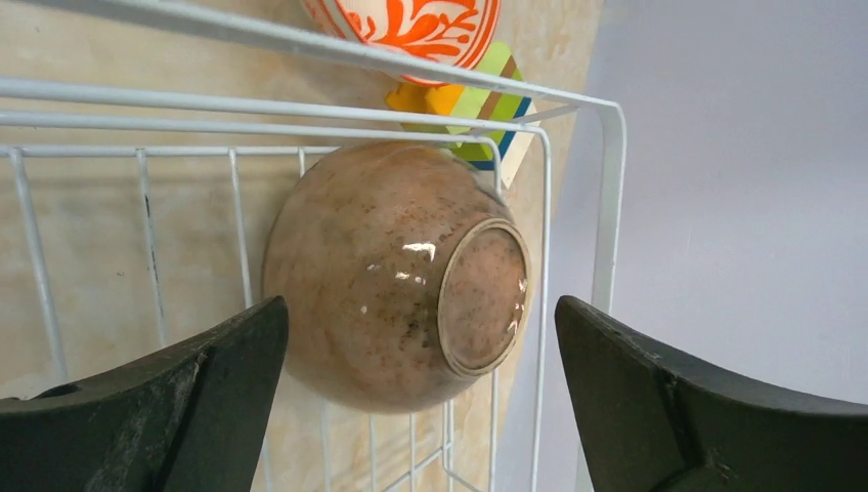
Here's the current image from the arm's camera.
Q1. How far must the jaws travel forward to reach the level of the rack near (610, 205)? Round it.
A1. Around 7 cm.

Q2. need to line the fingers up with the rack near (610, 205), which way, left or right?
A2. Right.

